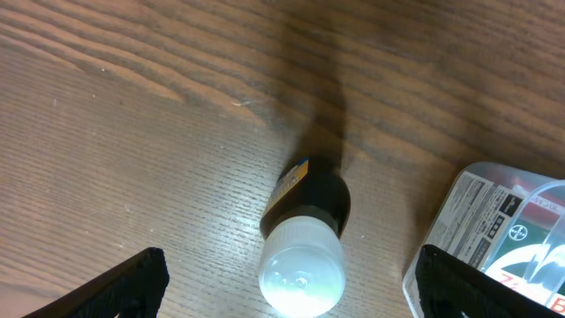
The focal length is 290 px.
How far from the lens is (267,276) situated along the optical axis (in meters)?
0.095

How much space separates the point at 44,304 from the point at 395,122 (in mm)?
321

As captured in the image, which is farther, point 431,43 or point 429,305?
point 431,43

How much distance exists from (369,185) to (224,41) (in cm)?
13.9

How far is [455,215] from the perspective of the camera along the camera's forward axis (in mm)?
179

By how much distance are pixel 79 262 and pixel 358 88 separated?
0.843 ft

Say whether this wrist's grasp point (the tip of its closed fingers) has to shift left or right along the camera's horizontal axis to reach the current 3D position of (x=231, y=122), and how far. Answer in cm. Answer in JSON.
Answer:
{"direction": "left", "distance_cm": 3.6}

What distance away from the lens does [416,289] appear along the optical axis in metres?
0.189

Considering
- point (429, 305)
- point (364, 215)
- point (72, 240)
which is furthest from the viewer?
point (72, 240)

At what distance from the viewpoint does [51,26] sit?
19.6cm

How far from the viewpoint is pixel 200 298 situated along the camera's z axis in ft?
0.755

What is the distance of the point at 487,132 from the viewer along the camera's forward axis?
0.616 ft

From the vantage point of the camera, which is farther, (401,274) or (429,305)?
(401,274)

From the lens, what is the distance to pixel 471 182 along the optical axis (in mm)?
176

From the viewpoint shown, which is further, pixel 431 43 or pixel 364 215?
pixel 364 215

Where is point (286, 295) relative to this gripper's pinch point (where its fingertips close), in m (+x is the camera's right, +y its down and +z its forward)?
(0.002, 0.012, 0.000)

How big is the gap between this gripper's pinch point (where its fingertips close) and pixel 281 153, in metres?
0.113

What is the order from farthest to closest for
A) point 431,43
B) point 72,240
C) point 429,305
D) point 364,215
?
point 72,240, point 364,215, point 431,43, point 429,305

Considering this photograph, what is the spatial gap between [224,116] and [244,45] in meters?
0.049

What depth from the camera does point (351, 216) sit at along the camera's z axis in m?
0.207

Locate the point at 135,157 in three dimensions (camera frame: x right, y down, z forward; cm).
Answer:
(-11.0, -0.1, 21.1)

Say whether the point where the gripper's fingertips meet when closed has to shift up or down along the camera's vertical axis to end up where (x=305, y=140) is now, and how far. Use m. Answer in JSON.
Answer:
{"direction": "up", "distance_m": 0.047}

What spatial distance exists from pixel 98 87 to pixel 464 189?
0.257 metres

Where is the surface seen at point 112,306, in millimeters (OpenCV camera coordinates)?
(-41, 35, 68)

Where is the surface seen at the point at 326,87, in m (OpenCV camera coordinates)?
(0.028, -0.047, 0.190)

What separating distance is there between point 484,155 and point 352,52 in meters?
0.113

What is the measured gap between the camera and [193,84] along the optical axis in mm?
196
